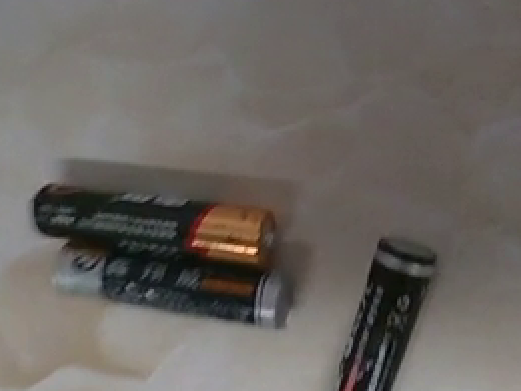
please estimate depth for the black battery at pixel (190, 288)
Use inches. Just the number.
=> 5
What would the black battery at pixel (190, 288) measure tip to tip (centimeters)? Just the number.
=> 4
